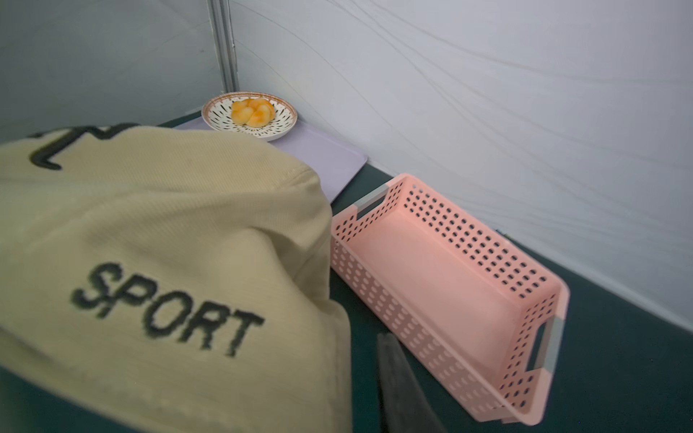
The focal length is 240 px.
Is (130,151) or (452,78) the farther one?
(452,78)

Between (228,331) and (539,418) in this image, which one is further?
(539,418)

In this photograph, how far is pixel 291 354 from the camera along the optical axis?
6.9 centimetres

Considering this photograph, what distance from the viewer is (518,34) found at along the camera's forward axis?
0.379 meters

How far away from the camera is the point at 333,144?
651 millimetres

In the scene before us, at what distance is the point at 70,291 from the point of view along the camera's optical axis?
6.1 cm

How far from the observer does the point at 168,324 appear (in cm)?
6.5

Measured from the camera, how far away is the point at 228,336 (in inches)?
2.68

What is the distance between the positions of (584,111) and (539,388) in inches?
15.22

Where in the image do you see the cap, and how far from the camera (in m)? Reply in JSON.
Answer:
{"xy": [149, 244], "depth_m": 0.077}

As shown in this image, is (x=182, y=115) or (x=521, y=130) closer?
(x=521, y=130)

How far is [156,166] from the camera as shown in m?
0.115

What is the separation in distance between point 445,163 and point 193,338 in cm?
55.2

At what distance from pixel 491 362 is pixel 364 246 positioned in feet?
0.795

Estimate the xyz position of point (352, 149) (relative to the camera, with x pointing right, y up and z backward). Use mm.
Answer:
(0, 154, -642)

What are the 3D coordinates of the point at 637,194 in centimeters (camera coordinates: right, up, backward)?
(46.9, 2.6, -39.9)

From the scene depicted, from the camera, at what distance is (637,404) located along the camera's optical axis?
0.348 meters

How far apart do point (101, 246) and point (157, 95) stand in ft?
2.155
